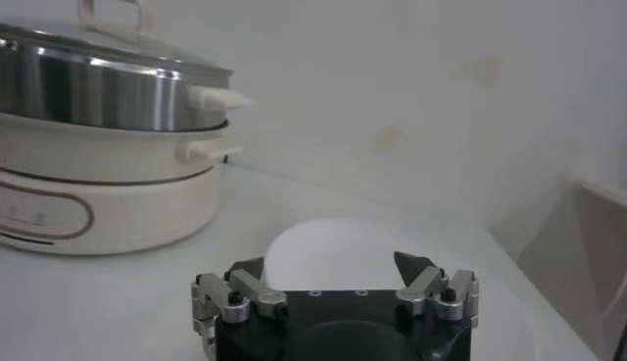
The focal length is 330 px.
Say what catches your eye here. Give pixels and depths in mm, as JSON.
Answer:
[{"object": "steamer", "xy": [98, 94], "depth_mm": 303}]

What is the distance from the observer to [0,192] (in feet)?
1.04

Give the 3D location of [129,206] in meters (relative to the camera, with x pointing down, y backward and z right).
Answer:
(0.024, -0.352, -0.204)

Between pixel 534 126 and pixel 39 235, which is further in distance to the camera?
pixel 534 126

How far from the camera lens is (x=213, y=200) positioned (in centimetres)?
47.2

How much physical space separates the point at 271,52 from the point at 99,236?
520mm

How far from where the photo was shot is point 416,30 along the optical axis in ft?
2.12

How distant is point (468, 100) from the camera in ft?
2.18

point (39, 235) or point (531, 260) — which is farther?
point (531, 260)

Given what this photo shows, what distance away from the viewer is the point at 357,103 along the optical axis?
27.69 inches

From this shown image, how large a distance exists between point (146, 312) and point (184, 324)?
3.8 cm

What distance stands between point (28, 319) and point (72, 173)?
0.439 ft

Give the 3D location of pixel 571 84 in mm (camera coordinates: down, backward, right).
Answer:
(-194, -630, 498)

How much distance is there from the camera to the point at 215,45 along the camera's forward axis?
73.3 cm

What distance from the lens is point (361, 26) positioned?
0.67 meters

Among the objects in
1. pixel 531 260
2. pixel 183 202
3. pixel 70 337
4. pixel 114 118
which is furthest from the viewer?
pixel 531 260

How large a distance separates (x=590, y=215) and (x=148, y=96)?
84.8 cm

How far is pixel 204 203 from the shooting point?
443 millimetres
